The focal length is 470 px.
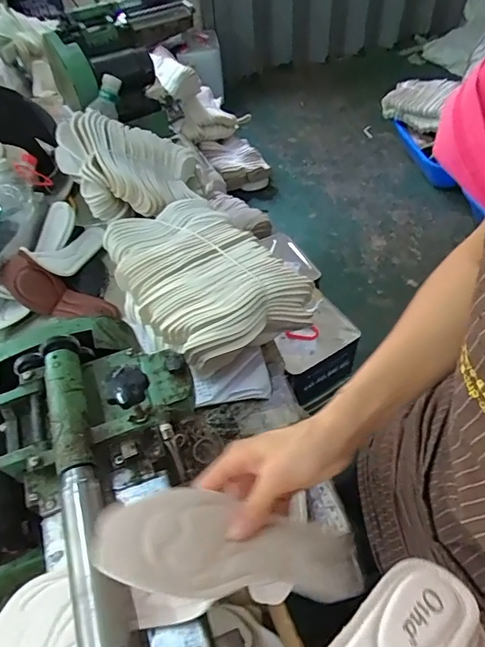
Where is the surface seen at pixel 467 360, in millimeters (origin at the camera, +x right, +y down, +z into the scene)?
(140, 23, 291)

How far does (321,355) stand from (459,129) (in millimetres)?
942

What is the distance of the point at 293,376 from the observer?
1.19 metres

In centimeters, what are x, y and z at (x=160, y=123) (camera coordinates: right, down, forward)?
(-22.0, -53.7, 125.8)

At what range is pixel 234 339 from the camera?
67.6cm

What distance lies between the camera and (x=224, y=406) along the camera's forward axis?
717 mm

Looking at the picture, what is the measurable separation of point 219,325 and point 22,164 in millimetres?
605

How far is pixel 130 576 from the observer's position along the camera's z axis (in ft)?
1.00

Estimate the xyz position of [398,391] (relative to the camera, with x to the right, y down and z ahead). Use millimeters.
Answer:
(126, 55, 378)

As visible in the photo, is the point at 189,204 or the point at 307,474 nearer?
the point at 307,474

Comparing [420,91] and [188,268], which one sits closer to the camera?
[188,268]

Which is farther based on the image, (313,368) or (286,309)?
(313,368)

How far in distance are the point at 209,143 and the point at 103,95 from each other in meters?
1.15

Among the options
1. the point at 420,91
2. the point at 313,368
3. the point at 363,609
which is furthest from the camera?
the point at 420,91

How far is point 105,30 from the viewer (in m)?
1.22

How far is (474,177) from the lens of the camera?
0.990 feet

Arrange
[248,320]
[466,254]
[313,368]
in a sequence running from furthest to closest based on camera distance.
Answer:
[313,368]
[248,320]
[466,254]

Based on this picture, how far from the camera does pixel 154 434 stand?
0.47m

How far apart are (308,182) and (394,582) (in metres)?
2.12

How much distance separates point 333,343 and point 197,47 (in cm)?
204.3

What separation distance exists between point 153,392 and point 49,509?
14.6 cm

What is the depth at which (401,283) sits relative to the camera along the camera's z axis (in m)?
1.80

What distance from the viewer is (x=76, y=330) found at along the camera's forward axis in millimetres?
556
